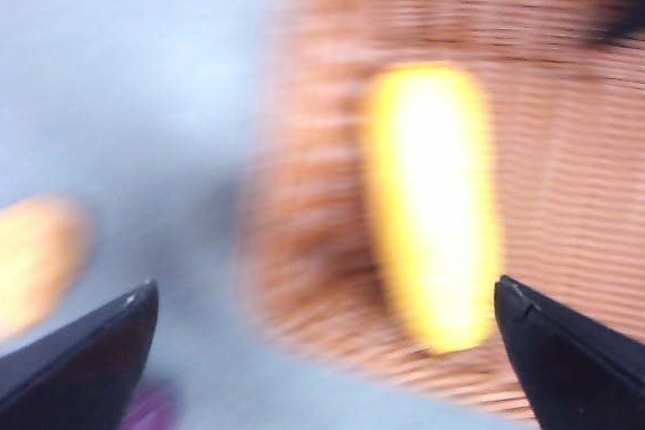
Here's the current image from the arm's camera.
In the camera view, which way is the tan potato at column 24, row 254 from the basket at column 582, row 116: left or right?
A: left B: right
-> A: left
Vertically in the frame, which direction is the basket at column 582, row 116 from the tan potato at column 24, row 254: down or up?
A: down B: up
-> B: up
